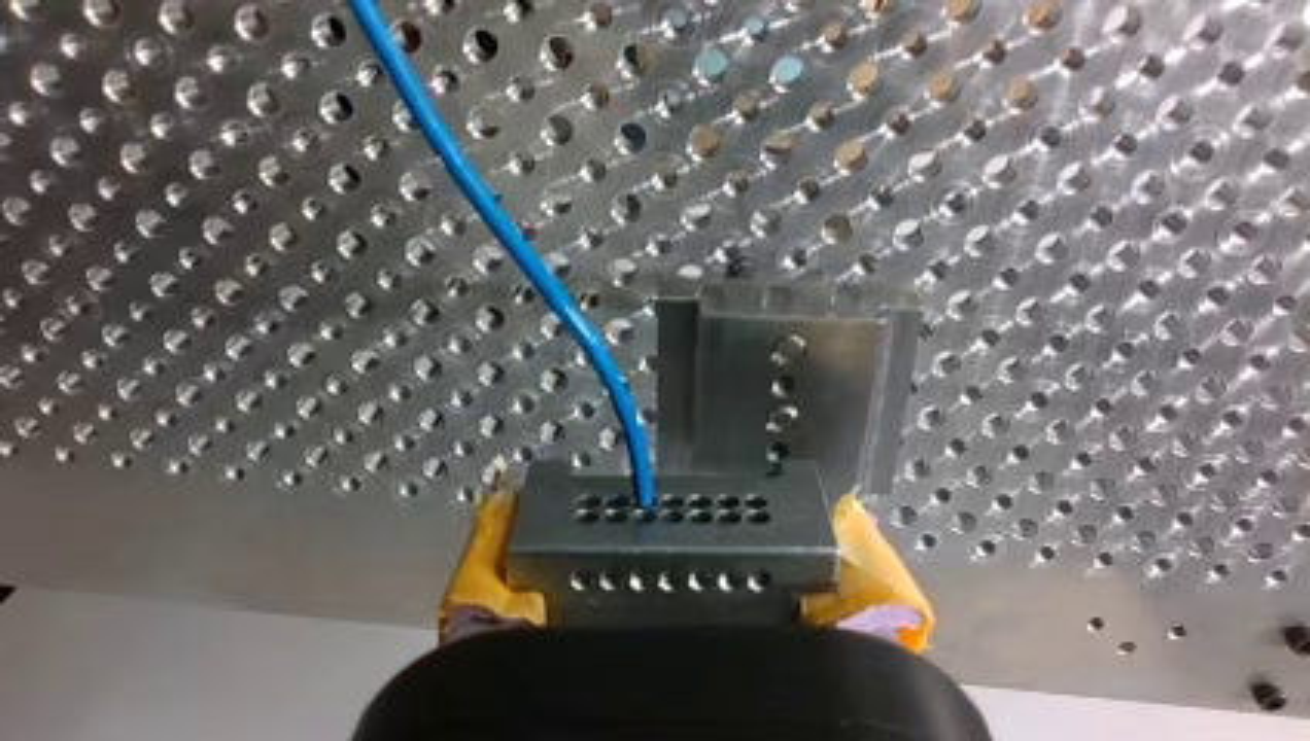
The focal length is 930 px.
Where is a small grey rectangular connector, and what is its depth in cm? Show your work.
Location: (705, 560)
Edge pixels: (510, 545), (835, 541)
Size in pixels = √((835 − 510)² + (545 − 541)²) = 325 px
Physical size ≈ 4.4 cm
Distance from the camera = focal length × physical size ÷ size in pixels = 930 × 4.4 ÷ 325 = 12.6 cm
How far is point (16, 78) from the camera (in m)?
0.256
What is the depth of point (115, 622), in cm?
38.7
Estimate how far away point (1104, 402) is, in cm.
29.1
